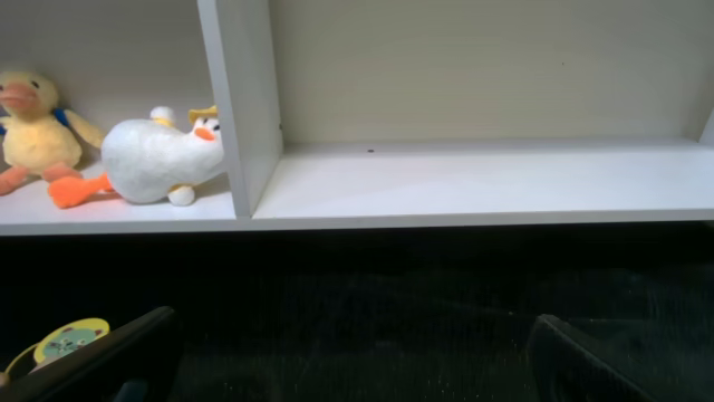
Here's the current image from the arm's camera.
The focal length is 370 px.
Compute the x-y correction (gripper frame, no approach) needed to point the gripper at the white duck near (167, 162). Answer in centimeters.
left: 16.9 cm, down: 4.6 cm
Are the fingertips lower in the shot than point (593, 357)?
no
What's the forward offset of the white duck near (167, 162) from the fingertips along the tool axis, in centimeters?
22.3 cm
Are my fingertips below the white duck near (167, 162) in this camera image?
yes
